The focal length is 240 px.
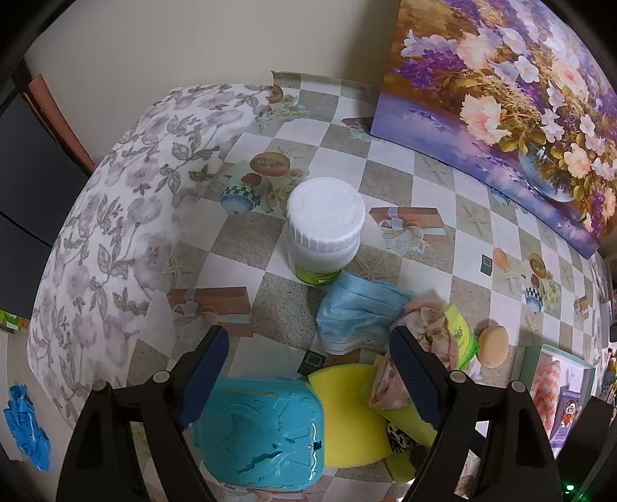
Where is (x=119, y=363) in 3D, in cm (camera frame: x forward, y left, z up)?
(19.5, 22.1, -11.7)

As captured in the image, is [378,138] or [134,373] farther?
[378,138]

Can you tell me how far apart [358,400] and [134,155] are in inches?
18.93

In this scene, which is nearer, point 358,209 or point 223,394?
point 223,394

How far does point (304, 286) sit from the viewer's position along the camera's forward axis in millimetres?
231

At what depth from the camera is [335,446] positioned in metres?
0.153

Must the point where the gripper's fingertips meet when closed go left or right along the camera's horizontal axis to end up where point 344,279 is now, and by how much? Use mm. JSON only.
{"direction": "right", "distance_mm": 29}

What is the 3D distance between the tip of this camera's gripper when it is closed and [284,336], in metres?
0.093

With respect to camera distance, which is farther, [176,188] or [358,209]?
[176,188]

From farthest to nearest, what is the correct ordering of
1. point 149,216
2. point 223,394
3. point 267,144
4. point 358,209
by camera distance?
1. point 267,144
2. point 149,216
3. point 358,209
4. point 223,394

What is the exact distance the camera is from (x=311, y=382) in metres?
0.175

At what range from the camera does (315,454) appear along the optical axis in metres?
0.110

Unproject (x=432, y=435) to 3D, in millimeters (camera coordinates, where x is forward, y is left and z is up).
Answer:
(124, -94, -127)

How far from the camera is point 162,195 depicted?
26.9cm

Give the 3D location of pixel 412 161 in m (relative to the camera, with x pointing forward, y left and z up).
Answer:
(0.289, -0.149, 0.147)

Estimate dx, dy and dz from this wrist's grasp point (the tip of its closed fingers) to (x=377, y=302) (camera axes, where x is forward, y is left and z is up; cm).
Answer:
(6.6, -6.1, 0.3)

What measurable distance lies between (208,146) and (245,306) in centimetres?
24.3

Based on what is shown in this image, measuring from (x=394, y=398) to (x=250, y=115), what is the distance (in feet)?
1.356

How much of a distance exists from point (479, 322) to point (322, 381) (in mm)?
195

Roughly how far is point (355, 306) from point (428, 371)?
0.118 m

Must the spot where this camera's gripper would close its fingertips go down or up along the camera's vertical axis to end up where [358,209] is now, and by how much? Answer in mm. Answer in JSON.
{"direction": "up", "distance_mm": 70}

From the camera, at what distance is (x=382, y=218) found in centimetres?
25.7

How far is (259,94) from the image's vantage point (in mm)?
344

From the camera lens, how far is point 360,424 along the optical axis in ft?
0.526

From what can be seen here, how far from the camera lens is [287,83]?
30.8cm

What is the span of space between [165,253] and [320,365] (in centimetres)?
21.1

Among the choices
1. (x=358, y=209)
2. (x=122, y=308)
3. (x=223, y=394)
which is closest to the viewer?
(x=223, y=394)
